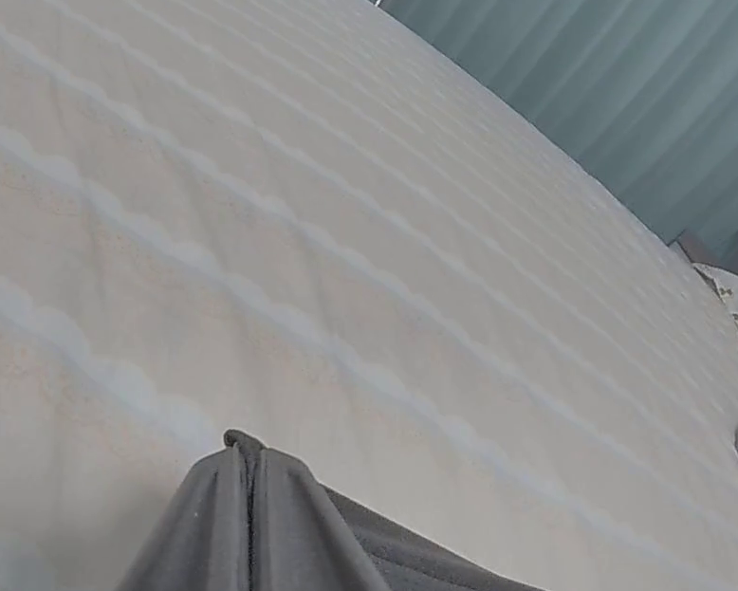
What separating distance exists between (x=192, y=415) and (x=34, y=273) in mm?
85

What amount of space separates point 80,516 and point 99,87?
9.82 inches

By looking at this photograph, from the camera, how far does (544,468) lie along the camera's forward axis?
31.5cm

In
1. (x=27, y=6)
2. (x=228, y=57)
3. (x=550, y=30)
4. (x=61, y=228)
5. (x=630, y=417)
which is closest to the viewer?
(x=61, y=228)

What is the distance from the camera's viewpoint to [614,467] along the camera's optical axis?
0.374 m

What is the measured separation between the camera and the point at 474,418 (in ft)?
0.976

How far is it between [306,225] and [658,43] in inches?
59.25

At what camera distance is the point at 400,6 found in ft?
4.286

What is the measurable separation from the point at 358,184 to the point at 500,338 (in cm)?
15.9

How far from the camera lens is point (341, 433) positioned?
0.227 m

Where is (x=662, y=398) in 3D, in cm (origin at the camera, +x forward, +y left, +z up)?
(53.4, -32.9, -12.1)

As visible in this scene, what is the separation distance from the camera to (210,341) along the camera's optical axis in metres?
0.207

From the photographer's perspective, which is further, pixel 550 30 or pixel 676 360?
pixel 550 30

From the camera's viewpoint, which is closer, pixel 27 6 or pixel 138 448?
pixel 138 448

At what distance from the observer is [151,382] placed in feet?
0.583

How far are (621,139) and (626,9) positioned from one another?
402 mm

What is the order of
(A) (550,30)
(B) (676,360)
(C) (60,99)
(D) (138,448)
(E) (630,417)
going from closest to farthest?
(D) (138,448)
(C) (60,99)
(E) (630,417)
(B) (676,360)
(A) (550,30)

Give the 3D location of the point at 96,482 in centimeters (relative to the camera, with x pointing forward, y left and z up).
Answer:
(14.3, 8.6, -6.5)

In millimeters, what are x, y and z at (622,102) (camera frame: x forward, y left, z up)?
(1413, -807, 554)

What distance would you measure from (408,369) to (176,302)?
13.6 cm

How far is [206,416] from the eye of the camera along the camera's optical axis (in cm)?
18.5

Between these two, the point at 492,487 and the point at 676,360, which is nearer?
the point at 492,487

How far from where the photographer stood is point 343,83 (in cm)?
51.6
